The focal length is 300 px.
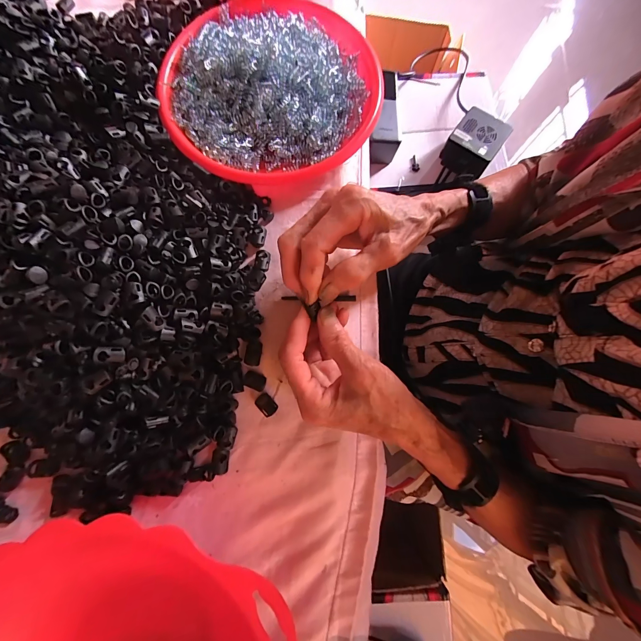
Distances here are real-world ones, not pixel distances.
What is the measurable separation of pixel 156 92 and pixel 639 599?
57.5cm

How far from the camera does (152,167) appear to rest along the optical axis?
0.28 metres

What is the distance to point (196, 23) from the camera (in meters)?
0.33

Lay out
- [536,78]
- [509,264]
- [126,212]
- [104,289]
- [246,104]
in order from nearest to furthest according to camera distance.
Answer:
[104,289] → [126,212] → [246,104] → [509,264] → [536,78]

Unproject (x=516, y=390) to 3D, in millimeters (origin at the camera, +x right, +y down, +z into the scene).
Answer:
(186, 66, 291)

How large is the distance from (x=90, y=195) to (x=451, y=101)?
57.0 centimetres

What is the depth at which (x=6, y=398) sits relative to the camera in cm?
26.0

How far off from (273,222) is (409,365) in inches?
10.23

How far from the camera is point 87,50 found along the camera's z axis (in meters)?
0.32

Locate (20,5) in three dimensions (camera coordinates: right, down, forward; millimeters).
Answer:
(-333, -350, 339)

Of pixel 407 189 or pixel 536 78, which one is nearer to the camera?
pixel 407 189

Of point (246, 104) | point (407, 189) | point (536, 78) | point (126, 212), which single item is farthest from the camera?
point (536, 78)

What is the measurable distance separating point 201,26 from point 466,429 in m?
0.50

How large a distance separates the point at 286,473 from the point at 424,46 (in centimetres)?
108.4

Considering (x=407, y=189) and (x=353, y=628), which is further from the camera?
(x=407, y=189)

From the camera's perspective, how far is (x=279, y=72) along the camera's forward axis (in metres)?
0.31

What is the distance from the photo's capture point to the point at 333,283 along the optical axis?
22.5cm

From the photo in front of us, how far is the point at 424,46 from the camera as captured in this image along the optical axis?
824mm

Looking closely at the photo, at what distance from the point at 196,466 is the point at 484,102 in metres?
2.80

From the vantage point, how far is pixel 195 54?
31.9 centimetres

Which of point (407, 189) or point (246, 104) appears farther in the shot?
point (407, 189)

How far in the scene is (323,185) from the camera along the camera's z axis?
12.62 inches

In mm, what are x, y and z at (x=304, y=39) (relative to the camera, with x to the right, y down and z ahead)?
(-17, -299, 325)
